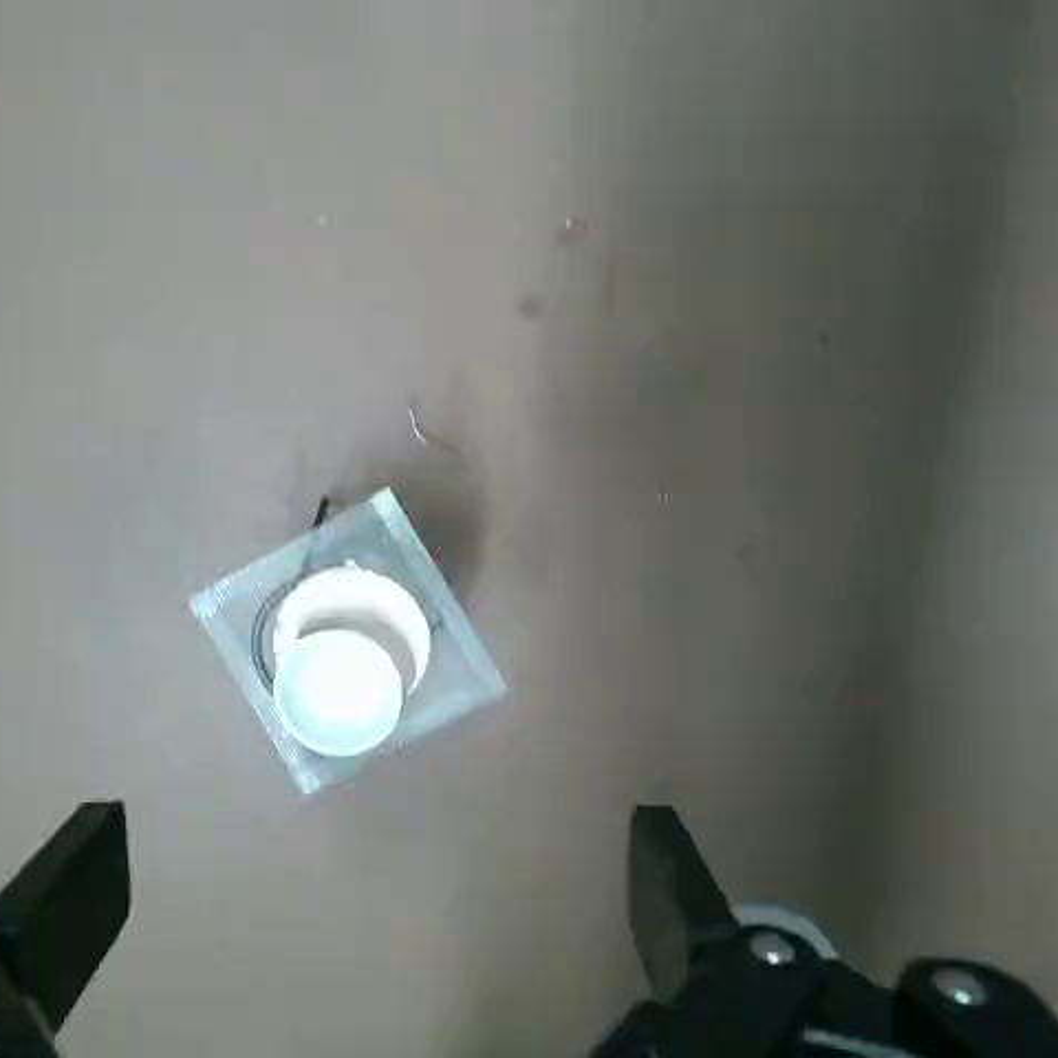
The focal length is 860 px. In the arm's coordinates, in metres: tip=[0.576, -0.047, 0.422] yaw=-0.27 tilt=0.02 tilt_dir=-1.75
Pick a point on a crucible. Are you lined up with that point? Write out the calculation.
Crucible: at (342, 662)
Where the gripper would land: (421, 555)
Offset right in the image ≈ -0.041 m
Offset up in the image ≈ -0.052 m
Image right, in the arm's axes = (cos(yaw), sin(yaw)) = (cos(-0.27), sin(-0.27)) = (0.964, -0.267)
Image up, in the arm's axes = (-sin(yaw), cos(yaw)) = (0.267, 0.964)
Move = offset right · image right + offset up · image up = -0.041 · (0.964, -0.267) + (-0.052) · (0.267, 0.964) = (-0.053, -0.039) m
Target = tip + move = (0.576, -0.047) + (-0.053, -0.039) = (0.523, -0.086) m
Length of the move = √((-0.053)² + (-0.039)²) = 0.066 m
Lined up (within 0.02 m)? 0.066 ≥ 0.02, so no
